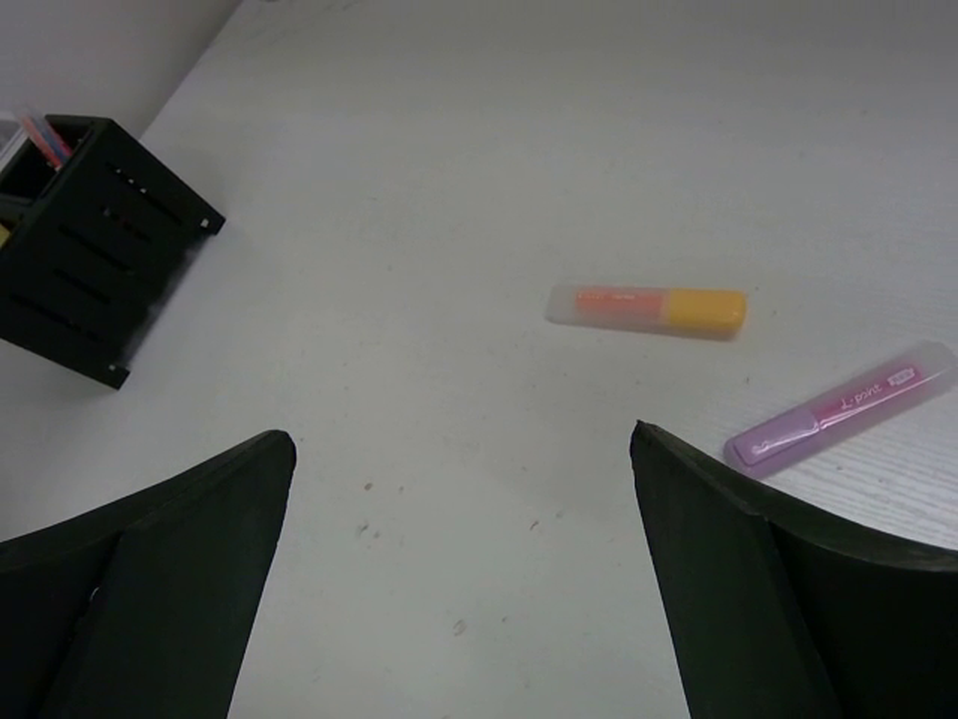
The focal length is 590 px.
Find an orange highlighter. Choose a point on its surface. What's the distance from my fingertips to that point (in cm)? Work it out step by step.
Where the fingertips would meet: pixel (461, 440), depth ~ 14.9 cm
Orange highlighter: pixel (696, 313), depth ~ 33.9 cm
Ahead = object depth - fingertip depth = 33.9 - 14.9 = 19.0 cm
Right of the fingertips ~ 12.9 cm
Down from the fingertips ~ -4.8 cm
Straight-line distance = sqrt(ahead**2 + right**2 + down**2) = sqrt(19.0**2 + 12.9**2 + (-4.8)**2) = 23.5 cm
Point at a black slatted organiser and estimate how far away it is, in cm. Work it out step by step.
Location: (105, 232)
Edge pixels: (18, 346), (143, 148)
Size in the image = sqrt((143 - 18)**2 + (346 - 148)**2) = 234 px
Actual size ~ 18.5 cm
Depth = focal length * actual size / size in the image = 590 * 18.5 / 234 = 46.6 cm
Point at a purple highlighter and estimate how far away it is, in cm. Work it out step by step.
Location: (913, 378)
Edge pixels: (832, 390), (854, 435)
Size in the image = sqrt((854 - 832)**2 + (435 - 390)**2) = 50 px
Actual size ~ 2.4 cm
Depth = focal length * actual size / size in the image = 590 * 2.4 / 50 = 28.3 cm
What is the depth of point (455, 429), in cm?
38.1
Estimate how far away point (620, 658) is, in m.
0.293
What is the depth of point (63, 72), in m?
0.657
